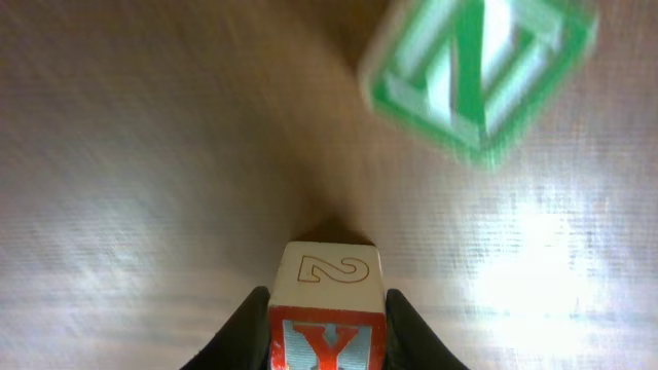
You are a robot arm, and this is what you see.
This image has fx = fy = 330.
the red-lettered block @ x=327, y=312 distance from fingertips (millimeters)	17
